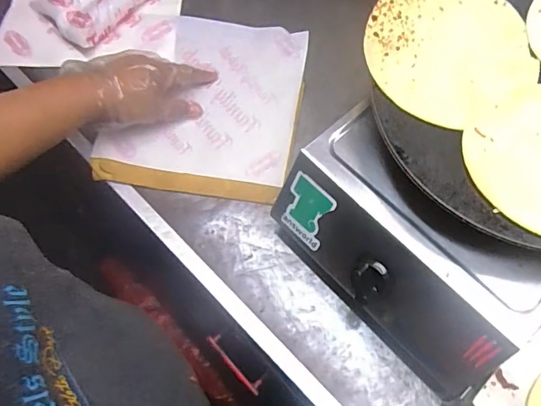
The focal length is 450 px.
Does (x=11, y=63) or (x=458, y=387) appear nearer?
(x=458, y=387)

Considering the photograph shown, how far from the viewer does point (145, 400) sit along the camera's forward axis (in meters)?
0.365

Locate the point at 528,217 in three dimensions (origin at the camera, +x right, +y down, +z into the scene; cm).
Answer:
(22.1, 1.3, 36.7)

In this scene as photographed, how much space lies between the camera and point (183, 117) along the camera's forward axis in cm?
61.9

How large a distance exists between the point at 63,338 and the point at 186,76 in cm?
40.6

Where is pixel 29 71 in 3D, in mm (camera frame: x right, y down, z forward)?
(-335, -181, 671)

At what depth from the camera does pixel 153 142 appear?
23.70 inches

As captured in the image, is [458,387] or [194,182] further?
[194,182]

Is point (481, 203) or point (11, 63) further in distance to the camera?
point (11, 63)

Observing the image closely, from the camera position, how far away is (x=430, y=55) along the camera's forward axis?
1.480 feet

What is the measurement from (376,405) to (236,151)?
350 millimetres

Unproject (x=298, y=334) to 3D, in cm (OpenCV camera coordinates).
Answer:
(3.3, 15.0, 49.0)

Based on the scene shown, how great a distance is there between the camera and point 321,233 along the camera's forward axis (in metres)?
0.469

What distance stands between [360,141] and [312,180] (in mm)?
62

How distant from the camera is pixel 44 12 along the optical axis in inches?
27.51

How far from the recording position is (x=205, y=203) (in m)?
0.567

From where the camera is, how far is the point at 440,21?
468 mm

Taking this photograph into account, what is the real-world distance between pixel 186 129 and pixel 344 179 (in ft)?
0.858

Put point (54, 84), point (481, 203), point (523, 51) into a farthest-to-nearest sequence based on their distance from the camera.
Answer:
point (54, 84), point (523, 51), point (481, 203)

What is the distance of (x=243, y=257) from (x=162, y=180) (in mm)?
146

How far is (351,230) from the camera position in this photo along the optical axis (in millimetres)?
443

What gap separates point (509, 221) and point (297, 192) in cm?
20.6

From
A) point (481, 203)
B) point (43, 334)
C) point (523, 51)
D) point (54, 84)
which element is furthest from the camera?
point (54, 84)
